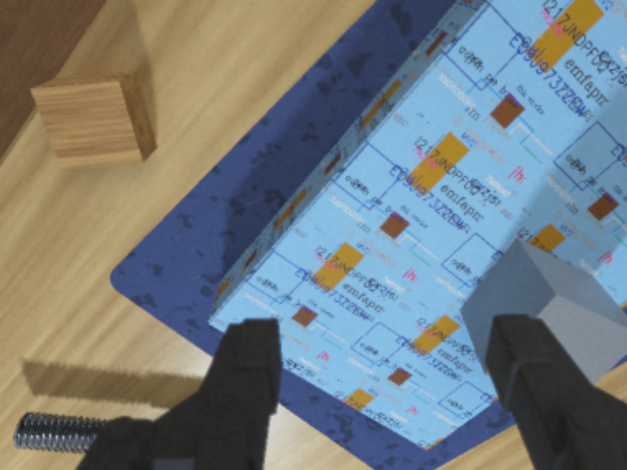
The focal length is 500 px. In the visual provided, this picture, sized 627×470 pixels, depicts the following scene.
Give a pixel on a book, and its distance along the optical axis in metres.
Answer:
[497, 155], 0.177 metres

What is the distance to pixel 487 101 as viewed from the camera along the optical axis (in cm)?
16.8

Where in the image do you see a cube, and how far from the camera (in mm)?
(553, 301), 158 mm

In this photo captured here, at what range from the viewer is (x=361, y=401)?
235 mm

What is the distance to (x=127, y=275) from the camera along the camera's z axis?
245 millimetres

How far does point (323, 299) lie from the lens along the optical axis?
20.8cm

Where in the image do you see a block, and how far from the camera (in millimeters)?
(96,120), 190 millimeters

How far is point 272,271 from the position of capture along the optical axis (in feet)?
0.662

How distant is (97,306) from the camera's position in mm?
254

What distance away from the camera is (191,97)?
0.205m
